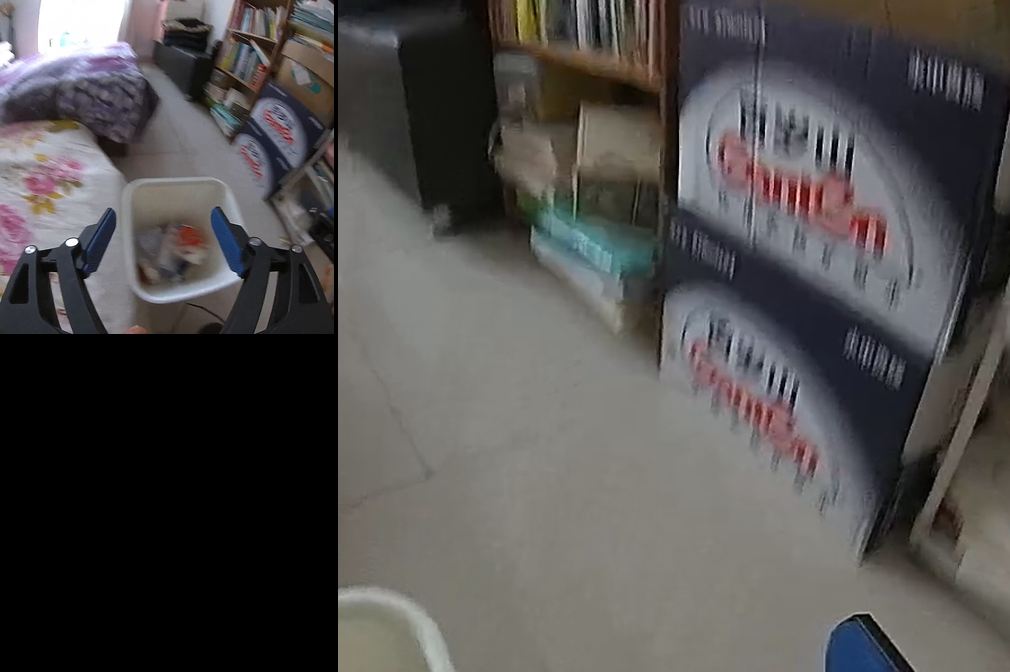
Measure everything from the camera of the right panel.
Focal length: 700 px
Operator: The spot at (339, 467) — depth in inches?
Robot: The camera is 27.8 in from the spot at (339, 467).
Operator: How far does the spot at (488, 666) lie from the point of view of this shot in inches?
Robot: Around 20.5 in.
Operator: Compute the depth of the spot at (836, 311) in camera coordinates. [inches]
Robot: It's 23.7 in away.
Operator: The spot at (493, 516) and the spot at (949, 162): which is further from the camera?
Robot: Probably the spot at (493, 516).
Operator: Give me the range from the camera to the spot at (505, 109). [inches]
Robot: It's about 41.7 in away.
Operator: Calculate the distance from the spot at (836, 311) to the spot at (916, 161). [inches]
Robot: Around 6.2 in.
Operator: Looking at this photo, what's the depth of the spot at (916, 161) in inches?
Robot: The camera is 19.6 in from the spot at (916, 161).
